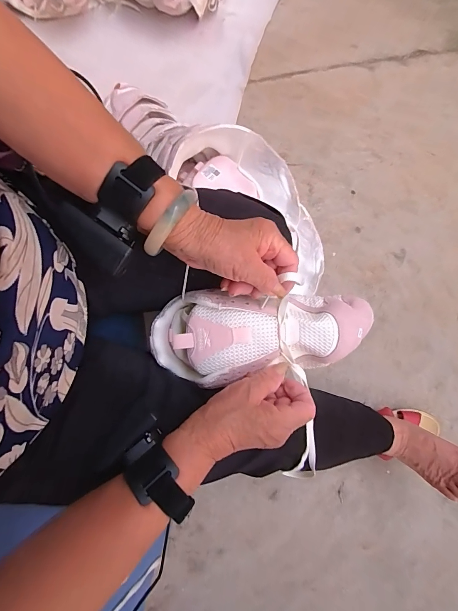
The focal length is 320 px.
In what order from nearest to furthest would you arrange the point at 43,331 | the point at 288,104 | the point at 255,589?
the point at 43,331 → the point at 255,589 → the point at 288,104

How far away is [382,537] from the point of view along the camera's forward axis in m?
0.63

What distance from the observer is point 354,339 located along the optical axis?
33.7cm

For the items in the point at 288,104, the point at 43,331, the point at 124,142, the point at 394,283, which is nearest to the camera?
the point at 124,142

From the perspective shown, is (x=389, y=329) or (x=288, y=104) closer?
(x=389, y=329)

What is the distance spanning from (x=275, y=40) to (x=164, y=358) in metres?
0.93

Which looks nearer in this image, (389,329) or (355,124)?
(389,329)

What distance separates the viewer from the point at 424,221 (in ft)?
2.45

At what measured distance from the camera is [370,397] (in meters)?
0.68

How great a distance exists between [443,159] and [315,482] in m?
0.81

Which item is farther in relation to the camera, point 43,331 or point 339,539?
point 339,539

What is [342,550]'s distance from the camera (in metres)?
0.62

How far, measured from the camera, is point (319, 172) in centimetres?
77.6

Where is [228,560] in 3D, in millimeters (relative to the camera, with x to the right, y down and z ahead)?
(-1, 498, 620)

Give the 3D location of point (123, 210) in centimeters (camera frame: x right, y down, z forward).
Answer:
(-8.6, -7.8, 25.9)

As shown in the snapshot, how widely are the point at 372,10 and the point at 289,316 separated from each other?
3.363 feet

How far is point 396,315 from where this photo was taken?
0.72 metres

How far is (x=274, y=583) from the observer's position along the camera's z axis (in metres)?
0.62

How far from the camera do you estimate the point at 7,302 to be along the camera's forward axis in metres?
0.26

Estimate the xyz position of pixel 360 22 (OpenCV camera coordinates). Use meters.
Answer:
(0.355, -0.760, 0.856)

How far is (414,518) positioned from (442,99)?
3.247 ft

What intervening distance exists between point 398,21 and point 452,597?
4.395 ft

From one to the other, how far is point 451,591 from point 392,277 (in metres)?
0.62
